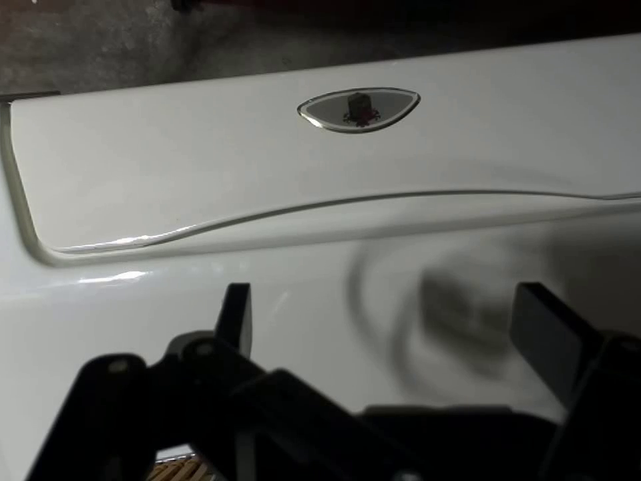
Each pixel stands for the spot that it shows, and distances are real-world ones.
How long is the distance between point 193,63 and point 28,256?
3.287 ft

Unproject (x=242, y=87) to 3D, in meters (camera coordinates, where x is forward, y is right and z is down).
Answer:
(0.390, -0.063, -0.122)

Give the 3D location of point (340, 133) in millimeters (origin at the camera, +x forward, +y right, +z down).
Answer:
(380, 15, -82)

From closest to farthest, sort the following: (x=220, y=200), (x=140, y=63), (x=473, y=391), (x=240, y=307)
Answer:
(x=240, y=307) < (x=220, y=200) < (x=473, y=391) < (x=140, y=63)

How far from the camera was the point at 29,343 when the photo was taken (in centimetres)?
37.1

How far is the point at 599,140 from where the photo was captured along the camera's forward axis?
388 mm

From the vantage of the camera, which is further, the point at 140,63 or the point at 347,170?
the point at 140,63

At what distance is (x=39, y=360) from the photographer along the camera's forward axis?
0.375m

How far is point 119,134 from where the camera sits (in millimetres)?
383

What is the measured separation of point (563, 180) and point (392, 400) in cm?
21.6

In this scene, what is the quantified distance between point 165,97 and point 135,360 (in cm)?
32.3

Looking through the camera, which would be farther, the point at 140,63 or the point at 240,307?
the point at 140,63

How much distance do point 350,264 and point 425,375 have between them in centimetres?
11.2

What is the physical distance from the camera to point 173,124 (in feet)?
1.258

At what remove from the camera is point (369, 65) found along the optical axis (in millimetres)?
397

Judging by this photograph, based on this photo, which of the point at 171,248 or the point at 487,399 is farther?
the point at 487,399

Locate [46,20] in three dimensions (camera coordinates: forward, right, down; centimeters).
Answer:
(122.8, -70.8, -56.9)

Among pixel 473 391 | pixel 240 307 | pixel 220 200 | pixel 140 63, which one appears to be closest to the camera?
pixel 240 307

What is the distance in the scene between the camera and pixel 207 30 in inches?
48.74

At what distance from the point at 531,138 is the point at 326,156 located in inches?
6.21

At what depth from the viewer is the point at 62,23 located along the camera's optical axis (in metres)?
1.230

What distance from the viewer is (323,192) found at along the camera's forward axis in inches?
14.44

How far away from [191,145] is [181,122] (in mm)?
22
